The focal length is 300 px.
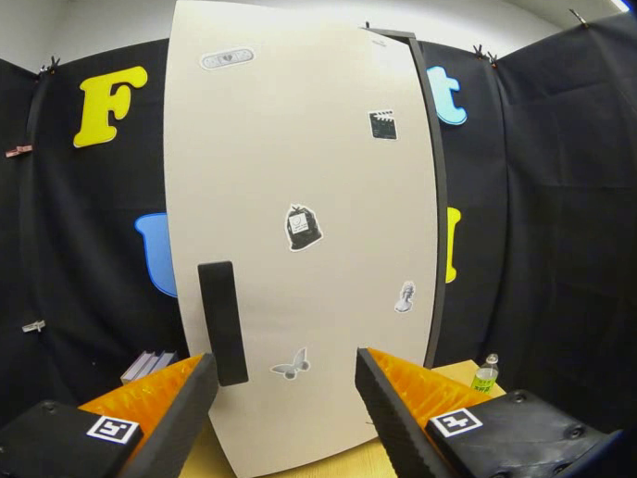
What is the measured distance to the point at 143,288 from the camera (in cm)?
89.2

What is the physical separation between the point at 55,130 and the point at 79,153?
0.188 metres

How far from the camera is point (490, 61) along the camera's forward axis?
987 millimetres

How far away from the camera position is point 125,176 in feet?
2.722

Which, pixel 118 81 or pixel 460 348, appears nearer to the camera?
pixel 118 81

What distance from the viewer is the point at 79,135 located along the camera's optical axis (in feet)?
2.511

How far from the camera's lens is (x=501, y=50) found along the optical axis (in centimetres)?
97.9

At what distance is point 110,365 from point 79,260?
1.636 feet

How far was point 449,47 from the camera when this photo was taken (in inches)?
37.60

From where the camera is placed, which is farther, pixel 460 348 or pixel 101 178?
pixel 460 348

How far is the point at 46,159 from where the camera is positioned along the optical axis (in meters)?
0.746

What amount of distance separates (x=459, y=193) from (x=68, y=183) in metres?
1.423

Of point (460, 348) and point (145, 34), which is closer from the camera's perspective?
point (145, 34)

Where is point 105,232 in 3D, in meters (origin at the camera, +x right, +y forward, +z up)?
(-0.713, 0.841, 0.020)

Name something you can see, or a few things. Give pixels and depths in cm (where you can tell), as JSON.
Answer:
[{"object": "small bottle", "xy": [487, 373], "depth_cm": 58.6}, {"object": "shoe cabinet", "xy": [331, 188]}, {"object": "butterfly", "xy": [294, 367]}, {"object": "black cloth wall", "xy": [573, 206]}]

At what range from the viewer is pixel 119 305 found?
2.884ft

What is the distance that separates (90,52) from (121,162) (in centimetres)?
64.5

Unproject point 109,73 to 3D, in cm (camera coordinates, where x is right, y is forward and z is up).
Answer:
(-74.1, 74.7, 69.5)
